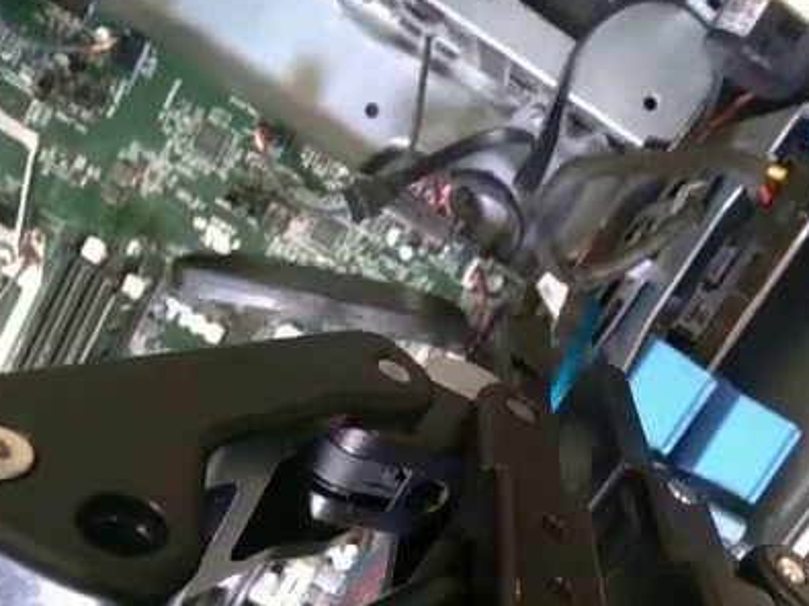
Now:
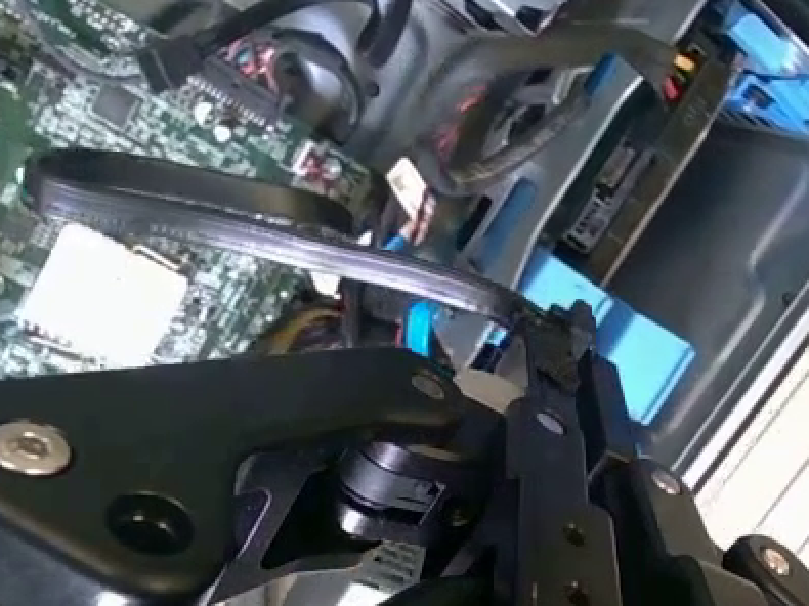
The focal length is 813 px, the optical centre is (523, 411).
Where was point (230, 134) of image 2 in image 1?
[413, 253]
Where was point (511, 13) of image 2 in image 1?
[639, 143]
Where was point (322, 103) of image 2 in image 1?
[491, 227]
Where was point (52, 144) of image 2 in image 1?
[277, 262]
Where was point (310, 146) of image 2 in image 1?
[477, 262]
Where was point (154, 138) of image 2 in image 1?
[354, 257]
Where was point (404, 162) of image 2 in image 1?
[549, 272]
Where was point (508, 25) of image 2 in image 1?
[636, 152]
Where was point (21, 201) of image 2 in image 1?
[250, 309]
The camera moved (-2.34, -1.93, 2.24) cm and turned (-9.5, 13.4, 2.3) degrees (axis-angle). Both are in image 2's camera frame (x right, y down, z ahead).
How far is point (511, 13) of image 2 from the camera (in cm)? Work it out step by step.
Same point in image 1: (639, 143)
Lens distortion: small
With the camera's turn undone = (639, 143) rotated by (9.5, -13.4, -2.3) degrees = (434, -16)
Shift in x = 434 - 511 = -77 px
Pixels from centre = 434 - 523 = -89 px
Depth = (focal length × move right - pixels from centre × move ahead) / shift = (813 × (-2.34) - (-89) × 2.24) / (-77) = (-1902.42 - (-199.36)) / (-77) = -1703.06 / (-77) = 22.1 cm
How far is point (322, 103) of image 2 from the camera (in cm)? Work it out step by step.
Same point in image 1: (491, 227)
Lens distortion: small
With the camera's turn undone = (491, 227) rotated by (9.5, -13.4, -2.3) degrees = (276, 73)
Shift in x = 276 - 322 = -46 px
Pixels from centre = 276 - 523 = -247 px
Depth = (focal length × move right - pixels from centre × move ahead) / shift = (813 × (-2.34) - (-247) × 2.24) / (-46) = (-1902.42 - (-553.28)) / (-46) = -1349.14 / (-46) = 29.3 cm
